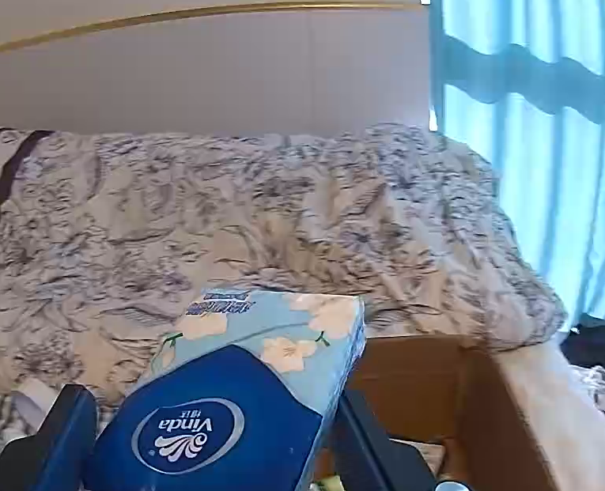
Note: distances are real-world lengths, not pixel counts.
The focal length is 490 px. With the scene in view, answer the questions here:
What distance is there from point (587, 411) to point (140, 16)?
1.353 meters

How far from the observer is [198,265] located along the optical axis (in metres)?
0.768

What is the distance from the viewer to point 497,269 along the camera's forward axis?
688 millimetres

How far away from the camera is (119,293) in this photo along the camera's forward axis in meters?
0.724

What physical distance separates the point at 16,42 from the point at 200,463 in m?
1.543

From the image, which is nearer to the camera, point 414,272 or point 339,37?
point 414,272

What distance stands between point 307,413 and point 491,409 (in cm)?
39.6

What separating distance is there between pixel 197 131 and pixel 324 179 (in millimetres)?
614

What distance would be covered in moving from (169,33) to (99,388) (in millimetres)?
1001

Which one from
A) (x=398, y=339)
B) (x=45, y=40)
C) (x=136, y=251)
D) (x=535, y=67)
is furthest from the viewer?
(x=535, y=67)

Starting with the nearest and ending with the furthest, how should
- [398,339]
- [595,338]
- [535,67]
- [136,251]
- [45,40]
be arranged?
1. [398,339]
2. [136,251]
3. [45,40]
4. [535,67]
5. [595,338]

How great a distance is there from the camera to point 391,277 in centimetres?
66.2

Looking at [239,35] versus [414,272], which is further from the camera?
[239,35]

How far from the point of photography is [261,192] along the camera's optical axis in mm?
837

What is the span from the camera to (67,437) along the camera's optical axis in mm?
82

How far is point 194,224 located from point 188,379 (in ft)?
2.426

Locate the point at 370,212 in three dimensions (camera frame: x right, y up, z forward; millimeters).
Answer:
(106, 51, 755)

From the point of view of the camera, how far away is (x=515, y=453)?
360mm

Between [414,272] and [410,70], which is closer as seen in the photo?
[414,272]

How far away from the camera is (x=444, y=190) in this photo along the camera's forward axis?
2.775 ft

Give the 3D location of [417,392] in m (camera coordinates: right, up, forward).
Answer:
(0.125, -0.152, 0.493)

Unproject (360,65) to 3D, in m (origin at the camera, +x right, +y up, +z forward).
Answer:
(0.168, 0.483, 1.254)

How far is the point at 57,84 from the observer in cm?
125.0
